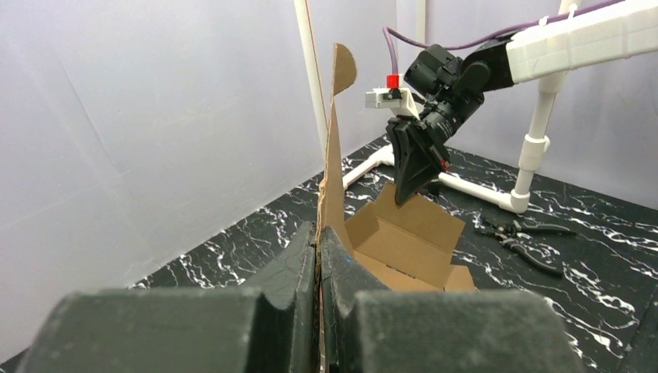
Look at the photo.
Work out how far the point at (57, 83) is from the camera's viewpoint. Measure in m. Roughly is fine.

Around 0.53 m.

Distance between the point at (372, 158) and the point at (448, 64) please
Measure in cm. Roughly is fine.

That's roughly 43 cm.

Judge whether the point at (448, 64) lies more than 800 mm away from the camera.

No

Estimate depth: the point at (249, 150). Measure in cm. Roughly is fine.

Roughly 79 cm from the viewpoint.

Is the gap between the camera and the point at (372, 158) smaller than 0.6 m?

No

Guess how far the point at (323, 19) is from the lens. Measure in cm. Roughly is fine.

78 cm from the camera.

